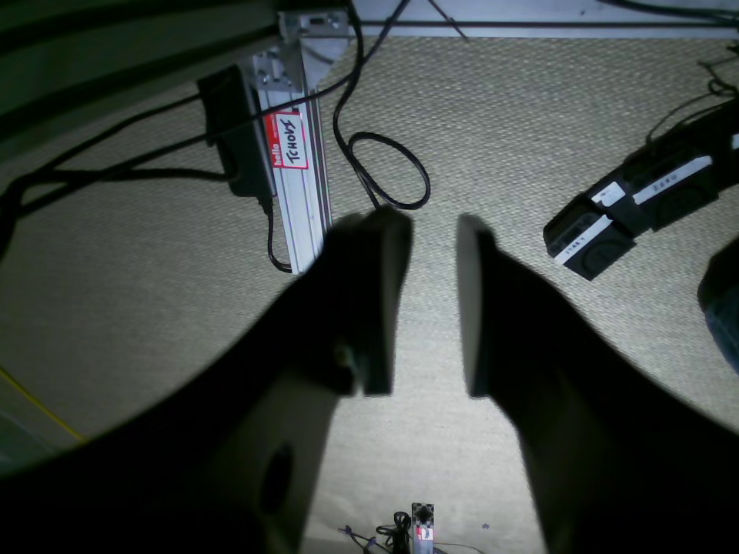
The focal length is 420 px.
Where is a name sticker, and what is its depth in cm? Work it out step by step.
Position in the image: (291, 155)
Edge pixels: (268, 144), (306, 138)
Span in the image = √((306 − 268)² + (144 − 138)²) = 38 px
Real span ≈ 4.8 cm
Distance = focal length × real span / span in the image = 420 × 4.8 / 38 = 53.1 cm
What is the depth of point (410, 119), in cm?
60.6
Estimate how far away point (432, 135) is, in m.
0.618
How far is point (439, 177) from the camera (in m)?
0.655
